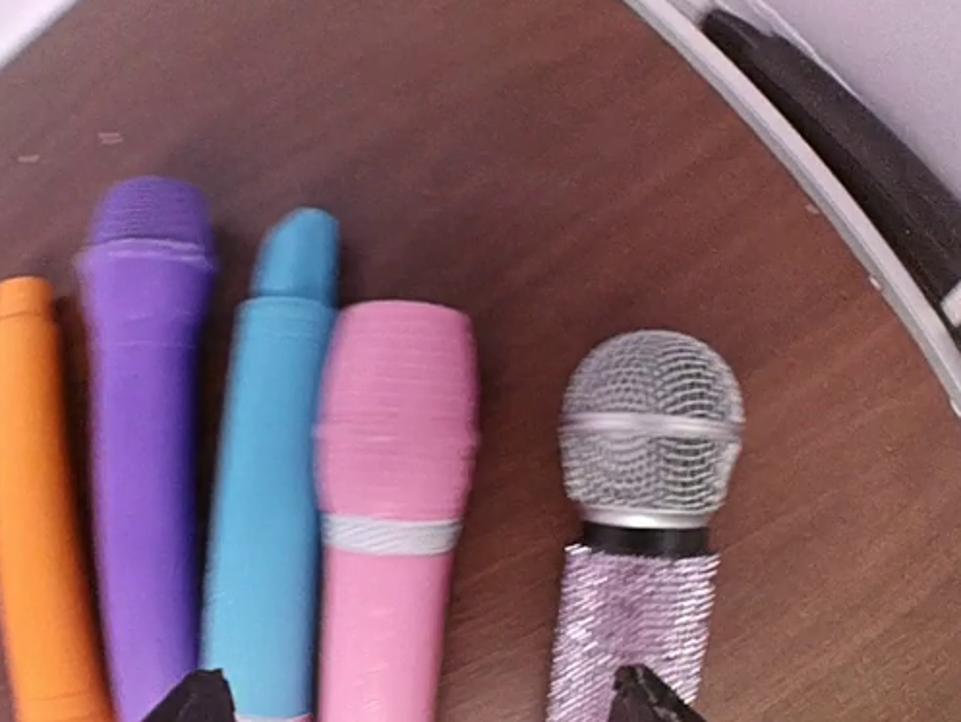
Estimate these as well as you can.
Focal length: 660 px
Would a robot that believes the glitter microphone at pixel [654, 401] is further right than the orange microphone at pixel [60, 701] in this view be mistaken? no
Which way would a fan aimed from the pink microphone at pixel [395, 434] at the glitter microphone at pixel [654, 401] push the air, right or left as seen by the camera? right
Which way in the image would the pink microphone at pixel [395, 434] need to slide to cover the orange microphone at pixel [60, 701], left or right? left
